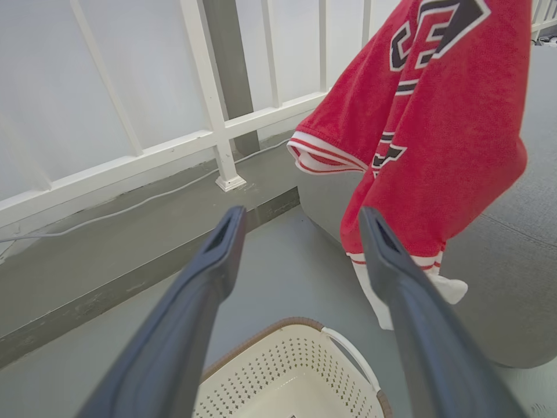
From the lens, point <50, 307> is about 59.7 cm away.
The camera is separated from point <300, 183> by 65.0 cm.
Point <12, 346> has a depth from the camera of 57.1 cm.
